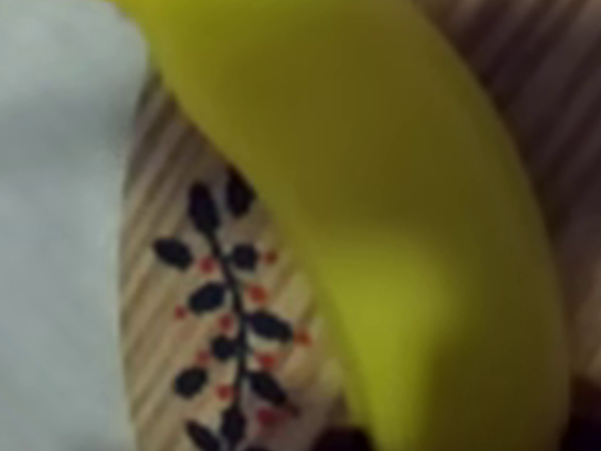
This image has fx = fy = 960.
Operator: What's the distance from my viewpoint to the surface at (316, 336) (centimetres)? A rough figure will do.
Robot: 16 cm
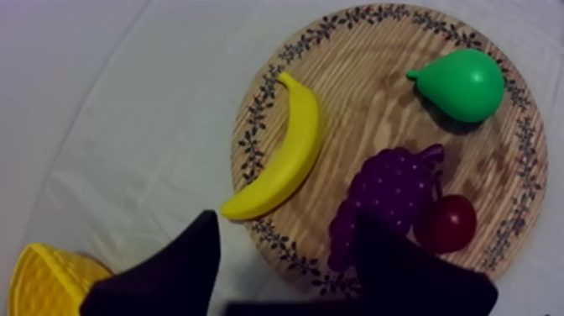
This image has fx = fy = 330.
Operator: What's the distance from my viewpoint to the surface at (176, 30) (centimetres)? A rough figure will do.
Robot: 42 cm
